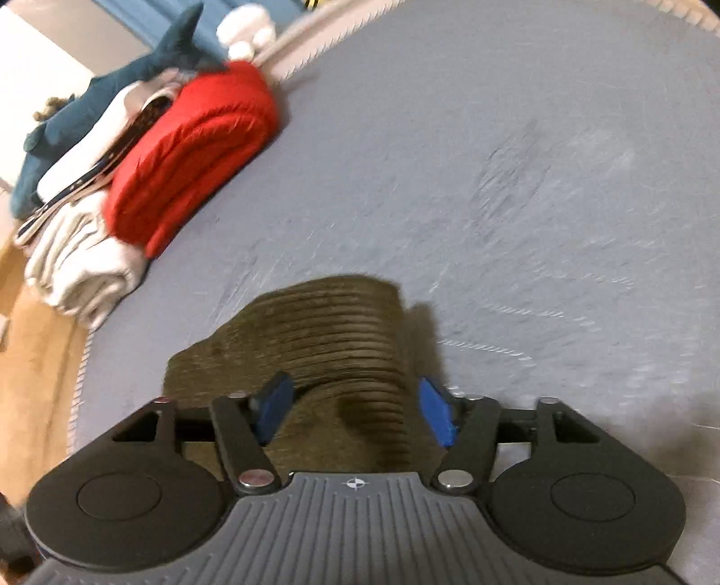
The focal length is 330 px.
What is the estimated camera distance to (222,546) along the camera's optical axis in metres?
0.039

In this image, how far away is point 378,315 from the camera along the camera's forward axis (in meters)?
0.195

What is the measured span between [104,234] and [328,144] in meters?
0.825

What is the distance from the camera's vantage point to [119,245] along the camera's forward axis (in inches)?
33.98

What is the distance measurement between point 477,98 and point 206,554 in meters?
0.489

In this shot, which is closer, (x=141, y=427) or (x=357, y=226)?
(x=141, y=427)

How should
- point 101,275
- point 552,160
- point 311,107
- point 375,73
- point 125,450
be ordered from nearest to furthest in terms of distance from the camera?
1. point 125,450
2. point 552,160
3. point 375,73
4. point 311,107
5. point 101,275

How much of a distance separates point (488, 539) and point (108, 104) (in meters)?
1.200

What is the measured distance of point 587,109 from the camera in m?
0.256

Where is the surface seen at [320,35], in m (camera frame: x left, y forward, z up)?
(0.135, 0.922, 0.962)

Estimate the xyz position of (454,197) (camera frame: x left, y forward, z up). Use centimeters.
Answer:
(-9.6, 31.9, 10.7)

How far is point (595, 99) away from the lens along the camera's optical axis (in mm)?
255

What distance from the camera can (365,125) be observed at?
0.499 m

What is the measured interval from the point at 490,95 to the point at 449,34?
0.321 meters

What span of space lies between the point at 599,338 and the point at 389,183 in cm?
29.2

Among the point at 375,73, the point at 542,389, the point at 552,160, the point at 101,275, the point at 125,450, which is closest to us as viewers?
the point at 125,450

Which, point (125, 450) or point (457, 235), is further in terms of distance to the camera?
point (457, 235)

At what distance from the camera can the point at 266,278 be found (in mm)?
458

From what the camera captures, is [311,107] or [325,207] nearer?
[325,207]

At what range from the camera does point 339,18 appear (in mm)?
878

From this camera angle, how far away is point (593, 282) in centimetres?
20.2

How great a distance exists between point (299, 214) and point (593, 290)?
1.307 ft

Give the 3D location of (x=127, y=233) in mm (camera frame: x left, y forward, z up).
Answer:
(696, 830, 214)
